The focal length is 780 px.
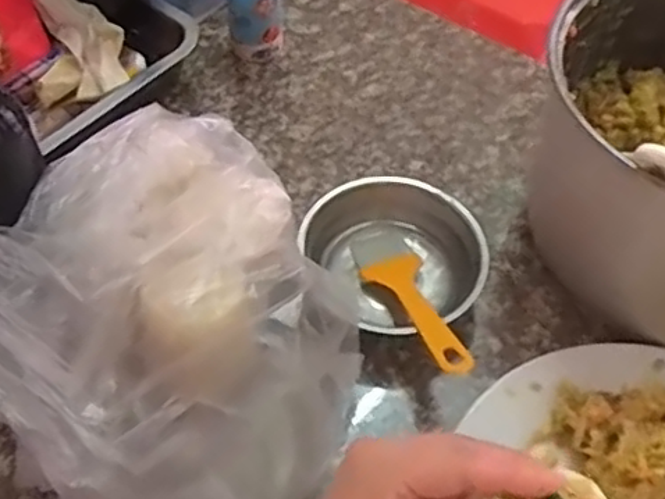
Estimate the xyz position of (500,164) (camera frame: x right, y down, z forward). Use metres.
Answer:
(0.129, -0.066, 0.614)

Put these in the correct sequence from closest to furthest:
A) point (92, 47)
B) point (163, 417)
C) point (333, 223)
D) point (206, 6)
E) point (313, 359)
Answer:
point (163, 417)
point (313, 359)
point (333, 223)
point (92, 47)
point (206, 6)

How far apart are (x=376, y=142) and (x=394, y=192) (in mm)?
87

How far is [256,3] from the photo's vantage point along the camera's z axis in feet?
2.059

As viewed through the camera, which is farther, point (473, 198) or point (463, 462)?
point (473, 198)

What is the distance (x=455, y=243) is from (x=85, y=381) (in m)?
0.251

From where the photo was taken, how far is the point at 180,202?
47.5 centimetres

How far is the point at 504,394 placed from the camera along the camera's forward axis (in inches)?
18.59

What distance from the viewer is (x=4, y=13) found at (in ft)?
1.833

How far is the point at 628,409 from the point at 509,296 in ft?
0.375

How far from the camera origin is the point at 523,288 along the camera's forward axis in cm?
55.0

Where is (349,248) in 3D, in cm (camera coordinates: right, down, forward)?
(1.2, -0.2, 55.7)

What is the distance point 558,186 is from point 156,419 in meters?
0.286

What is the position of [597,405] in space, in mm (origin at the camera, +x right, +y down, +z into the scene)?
(145, 84, 455)

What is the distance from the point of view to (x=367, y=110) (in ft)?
2.121

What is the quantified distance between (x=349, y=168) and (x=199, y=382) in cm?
23.4

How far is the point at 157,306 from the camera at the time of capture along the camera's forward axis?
44.0 centimetres

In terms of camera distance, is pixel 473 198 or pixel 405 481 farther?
pixel 473 198

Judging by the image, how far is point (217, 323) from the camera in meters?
0.448

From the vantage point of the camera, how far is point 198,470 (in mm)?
432

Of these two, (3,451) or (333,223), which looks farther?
(333,223)

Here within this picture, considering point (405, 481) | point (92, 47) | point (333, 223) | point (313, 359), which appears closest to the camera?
point (405, 481)

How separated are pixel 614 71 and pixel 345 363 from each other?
289 millimetres
